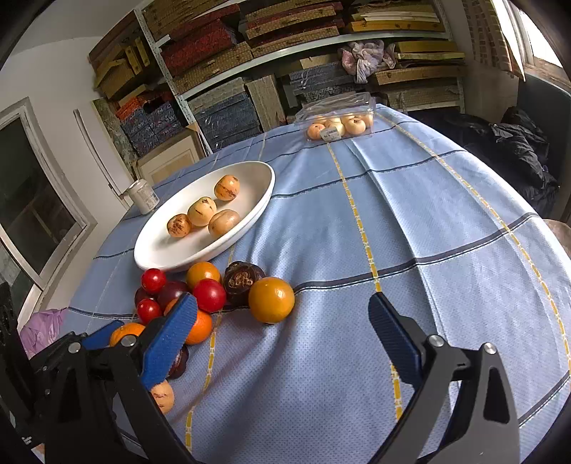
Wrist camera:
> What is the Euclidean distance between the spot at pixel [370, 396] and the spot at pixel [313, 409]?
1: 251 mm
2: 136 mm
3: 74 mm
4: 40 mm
4
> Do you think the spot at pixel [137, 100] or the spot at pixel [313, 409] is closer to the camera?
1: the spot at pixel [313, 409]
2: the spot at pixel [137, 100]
1
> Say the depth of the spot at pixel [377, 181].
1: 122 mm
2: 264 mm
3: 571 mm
2
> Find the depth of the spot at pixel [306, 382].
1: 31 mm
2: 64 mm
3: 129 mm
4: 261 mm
3
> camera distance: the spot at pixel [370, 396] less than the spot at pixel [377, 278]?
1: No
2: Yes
2
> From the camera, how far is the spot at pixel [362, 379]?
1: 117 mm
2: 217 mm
1
